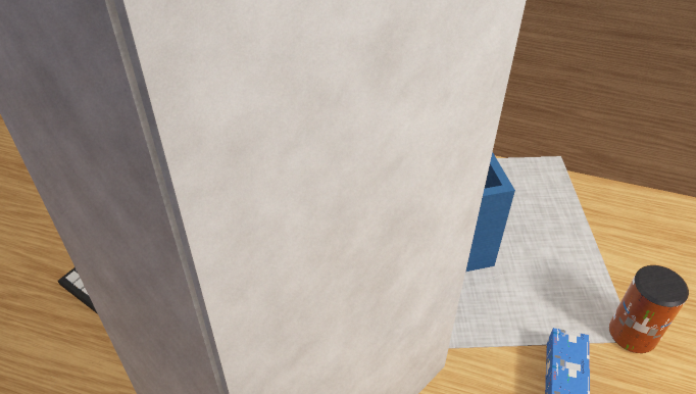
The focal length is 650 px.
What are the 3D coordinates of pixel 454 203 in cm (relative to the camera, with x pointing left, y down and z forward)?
(-9.9, 0.6, 60.8)

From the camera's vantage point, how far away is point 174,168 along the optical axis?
308 millimetres

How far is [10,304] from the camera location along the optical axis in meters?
0.965

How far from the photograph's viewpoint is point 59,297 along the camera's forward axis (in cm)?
97.5

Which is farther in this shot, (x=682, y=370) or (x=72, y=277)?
(x=72, y=277)

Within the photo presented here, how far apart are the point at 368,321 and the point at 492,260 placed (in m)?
0.455

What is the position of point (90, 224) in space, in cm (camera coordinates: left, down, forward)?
(19.3, 2.0, 48.2)

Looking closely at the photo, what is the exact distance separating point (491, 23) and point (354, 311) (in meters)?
0.261

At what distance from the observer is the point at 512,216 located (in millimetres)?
1091

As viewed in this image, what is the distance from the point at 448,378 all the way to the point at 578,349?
17.6 centimetres

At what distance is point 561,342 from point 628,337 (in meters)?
0.097

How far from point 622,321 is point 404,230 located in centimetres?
49.4

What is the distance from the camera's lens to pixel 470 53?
1.560 ft

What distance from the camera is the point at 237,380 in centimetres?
46.7

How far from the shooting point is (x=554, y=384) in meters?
0.839

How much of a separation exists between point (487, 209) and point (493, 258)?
123 mm

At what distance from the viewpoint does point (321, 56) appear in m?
0.348

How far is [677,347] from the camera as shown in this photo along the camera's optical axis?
925 mm

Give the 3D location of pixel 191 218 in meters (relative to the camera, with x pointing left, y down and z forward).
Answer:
(0.082, 0.011, 0.336)
